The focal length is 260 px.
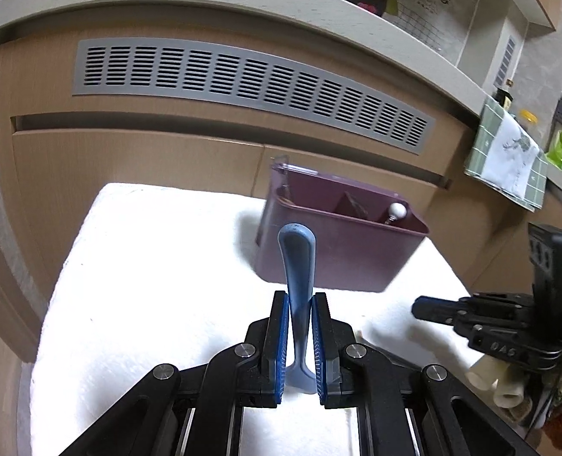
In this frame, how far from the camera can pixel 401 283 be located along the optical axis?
13.89 inches

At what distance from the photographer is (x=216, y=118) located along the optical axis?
0.34 metres

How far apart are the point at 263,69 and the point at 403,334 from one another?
38.2 centimetres

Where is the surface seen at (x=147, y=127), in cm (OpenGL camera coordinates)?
(-19.2, 14.2, -32.3)

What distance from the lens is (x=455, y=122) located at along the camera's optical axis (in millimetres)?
413

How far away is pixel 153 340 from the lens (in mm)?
198

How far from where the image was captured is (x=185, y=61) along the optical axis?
274 mm

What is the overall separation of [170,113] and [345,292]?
0.33 m

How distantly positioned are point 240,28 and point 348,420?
0.45 m

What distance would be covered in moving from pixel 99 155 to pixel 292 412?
410mm

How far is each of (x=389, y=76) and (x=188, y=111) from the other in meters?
0.30

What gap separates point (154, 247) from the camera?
28.2cm

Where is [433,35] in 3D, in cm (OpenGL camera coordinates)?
(62.9, 82.6, -75.2)

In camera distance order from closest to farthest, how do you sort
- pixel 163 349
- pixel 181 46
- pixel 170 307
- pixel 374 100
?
pixel 163 349 < pixel 170 307 < pixel 181 46 < pixel 374 100

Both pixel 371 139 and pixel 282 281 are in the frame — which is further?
pixel 371 139

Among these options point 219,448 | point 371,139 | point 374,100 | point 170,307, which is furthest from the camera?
point 371,139

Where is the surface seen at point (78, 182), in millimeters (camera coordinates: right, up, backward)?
(-330, 74, -331)

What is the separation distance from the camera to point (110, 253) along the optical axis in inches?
9.92

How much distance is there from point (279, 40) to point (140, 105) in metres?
0.20

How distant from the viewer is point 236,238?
337 mm

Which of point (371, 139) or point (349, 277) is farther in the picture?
point (371, 139)

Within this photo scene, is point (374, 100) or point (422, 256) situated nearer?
point (374, 100)

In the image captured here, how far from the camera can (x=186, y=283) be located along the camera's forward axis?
259 mm
